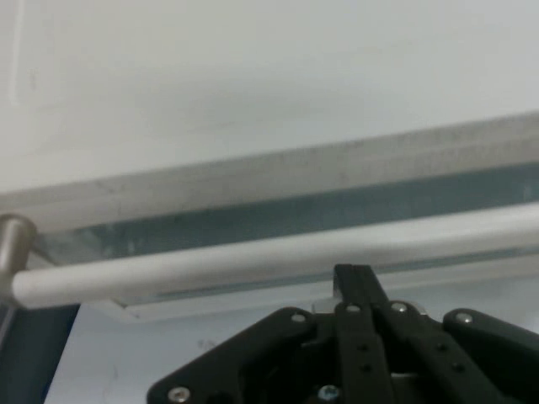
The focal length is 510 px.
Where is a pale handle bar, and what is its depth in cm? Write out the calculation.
Pixel: (236, 263)
Edge pixels: (273, 239), (278, 278)
Size in the image = sqrt((278 - 273)^2 + (278 - 239)^2) = 39 px
Real size ≈ 2.1 cm
Depth = focal length * real size / size in the image = 510 * 2.1 / 39 = 27.5 cm
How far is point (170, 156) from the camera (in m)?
0.27
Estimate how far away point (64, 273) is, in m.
0.26
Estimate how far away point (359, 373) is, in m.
0.10
